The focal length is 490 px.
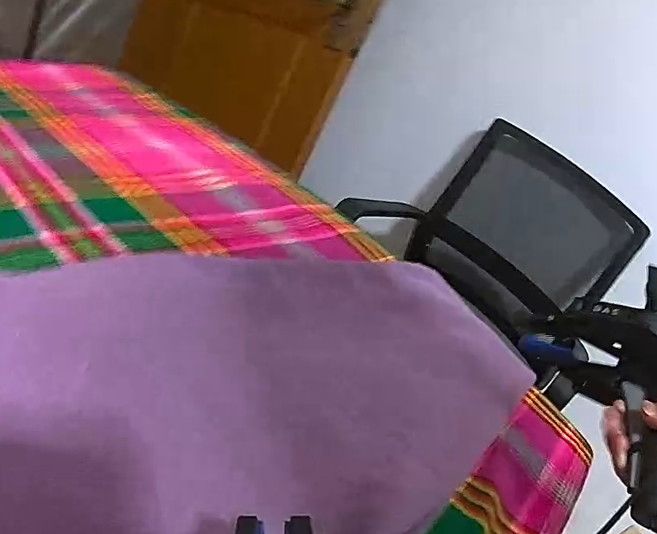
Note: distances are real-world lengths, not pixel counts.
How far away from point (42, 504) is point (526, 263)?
1.092 metres

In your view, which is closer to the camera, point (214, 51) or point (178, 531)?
point (178, 531)

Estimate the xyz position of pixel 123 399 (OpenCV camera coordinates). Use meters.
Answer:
(-0.071, 0.043, 0.154)

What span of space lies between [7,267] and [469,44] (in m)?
1.198

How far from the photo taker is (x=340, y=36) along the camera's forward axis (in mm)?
1051

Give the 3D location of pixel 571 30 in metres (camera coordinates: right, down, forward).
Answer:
(0.570, -0.599, 0.971)

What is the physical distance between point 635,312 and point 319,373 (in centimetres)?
26.5

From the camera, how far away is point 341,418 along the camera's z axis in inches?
7.80

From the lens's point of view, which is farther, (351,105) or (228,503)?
(351,105)

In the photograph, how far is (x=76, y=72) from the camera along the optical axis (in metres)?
0.565

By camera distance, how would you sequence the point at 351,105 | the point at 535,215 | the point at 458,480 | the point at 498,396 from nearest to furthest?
the point at 458,480, the point at 498,396, the point at 535,215, the point at 351,105

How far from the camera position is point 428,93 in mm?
1208

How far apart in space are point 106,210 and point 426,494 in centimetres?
24.5

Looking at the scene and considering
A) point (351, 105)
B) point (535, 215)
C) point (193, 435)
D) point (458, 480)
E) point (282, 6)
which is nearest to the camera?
point (193, 435)

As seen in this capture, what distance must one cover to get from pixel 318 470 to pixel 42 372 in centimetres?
10.6

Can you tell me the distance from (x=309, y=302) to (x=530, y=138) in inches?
38.17

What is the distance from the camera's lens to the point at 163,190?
1.118 feet

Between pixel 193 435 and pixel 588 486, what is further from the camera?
pixel 588 486

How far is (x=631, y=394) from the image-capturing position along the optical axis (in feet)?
1.016

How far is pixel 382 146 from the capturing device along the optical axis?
1298 millimetres

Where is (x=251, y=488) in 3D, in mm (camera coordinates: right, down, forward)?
(-25, 73, 150)

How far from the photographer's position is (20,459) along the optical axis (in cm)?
11.6

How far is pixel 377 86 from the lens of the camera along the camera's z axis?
50.63 inches
